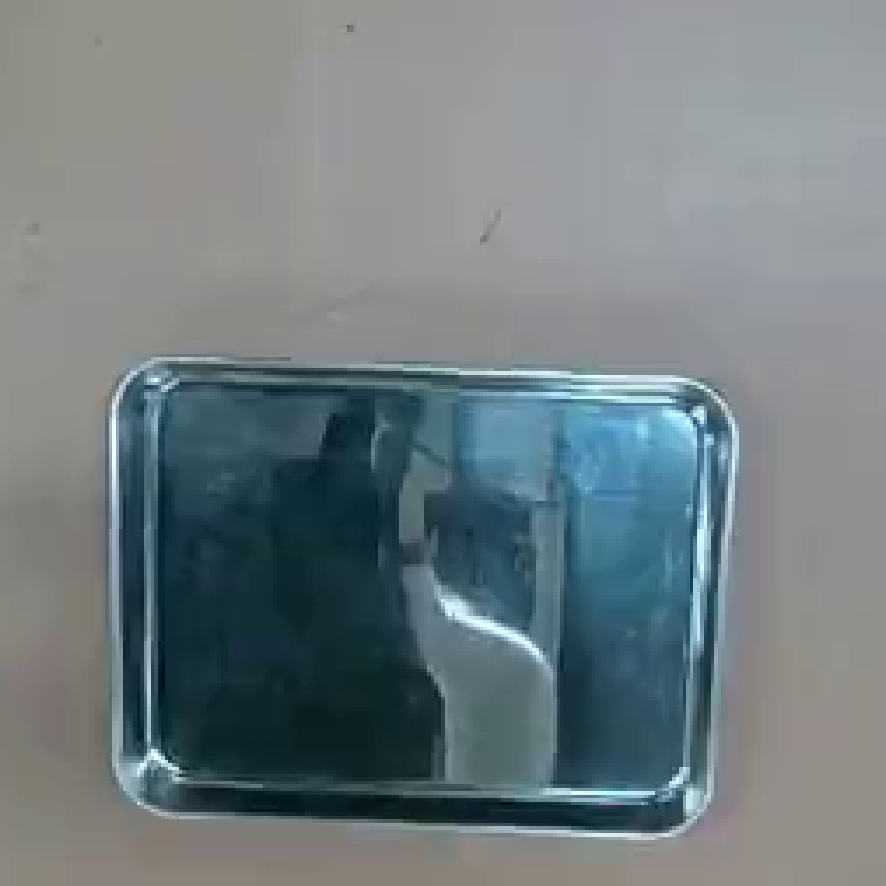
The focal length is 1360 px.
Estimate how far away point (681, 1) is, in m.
0.559
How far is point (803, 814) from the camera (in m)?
0.617
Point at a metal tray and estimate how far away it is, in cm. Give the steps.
Location: (418, 597)
Edge pixels: (114, 583), (719, 610)
Span in the image = sqrt((719 - 114)^2 + (610 - 583)^2) = 606 px
Physical span: about 26.6 cm
Distance from the camera = focal length * physical span / span in the image = 1360 * 26.6 / 606 = 59.7 cm
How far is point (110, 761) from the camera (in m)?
0.616
